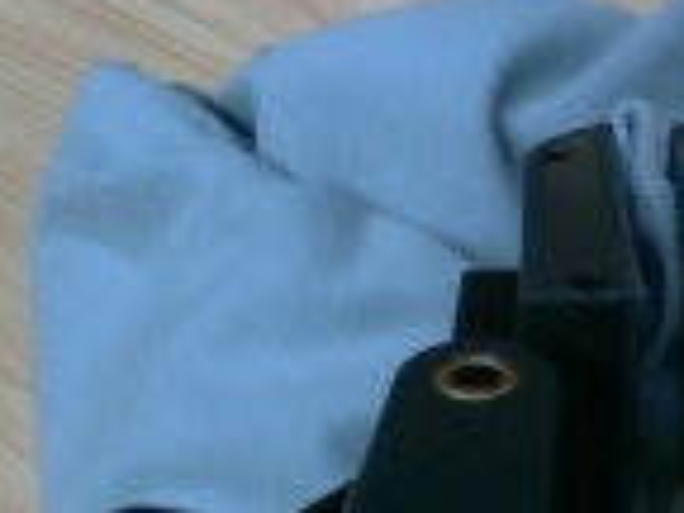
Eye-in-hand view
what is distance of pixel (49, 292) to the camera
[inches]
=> 5.9in
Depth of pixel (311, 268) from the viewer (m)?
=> 0.110m
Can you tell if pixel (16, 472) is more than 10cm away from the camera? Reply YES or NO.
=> YES
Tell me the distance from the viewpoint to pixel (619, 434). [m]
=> 0.076m
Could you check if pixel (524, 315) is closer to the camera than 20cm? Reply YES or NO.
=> YES
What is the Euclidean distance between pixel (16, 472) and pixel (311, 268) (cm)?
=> 11.6cm
